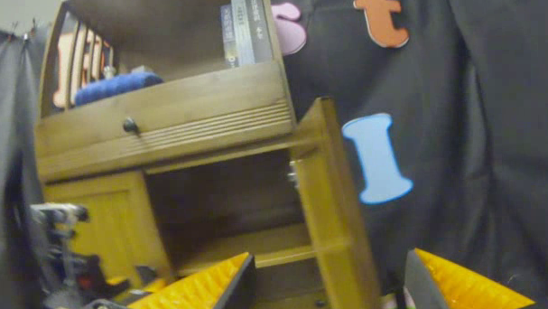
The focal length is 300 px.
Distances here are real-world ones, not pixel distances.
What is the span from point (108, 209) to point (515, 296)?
54.9 cm

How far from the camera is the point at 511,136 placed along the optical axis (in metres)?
0.726

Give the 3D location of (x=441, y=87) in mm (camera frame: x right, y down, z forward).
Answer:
(575, -265, 861)

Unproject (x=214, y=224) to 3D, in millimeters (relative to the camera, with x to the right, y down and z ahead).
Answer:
(-182, 234, 828)

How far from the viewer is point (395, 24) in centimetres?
90.9

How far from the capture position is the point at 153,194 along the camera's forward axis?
48.4 cm

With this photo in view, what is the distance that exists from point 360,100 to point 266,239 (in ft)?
1.867

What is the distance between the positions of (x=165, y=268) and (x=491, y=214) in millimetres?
1057

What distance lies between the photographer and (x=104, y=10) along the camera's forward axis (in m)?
0.650

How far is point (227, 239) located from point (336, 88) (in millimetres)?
607

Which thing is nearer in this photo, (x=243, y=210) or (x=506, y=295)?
(x=506, y=295)

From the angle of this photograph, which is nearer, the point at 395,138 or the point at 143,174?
the point at 143,174

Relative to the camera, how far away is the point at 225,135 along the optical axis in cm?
45.6

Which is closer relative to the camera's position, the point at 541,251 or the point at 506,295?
the point at 506,295

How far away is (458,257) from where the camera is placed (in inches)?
33.08

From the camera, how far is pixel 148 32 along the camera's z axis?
85.0cm

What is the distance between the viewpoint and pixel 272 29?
0.517 metres

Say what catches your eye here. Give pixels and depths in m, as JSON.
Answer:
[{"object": "blue folded cloth", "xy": [117, 85], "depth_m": 0.495}]
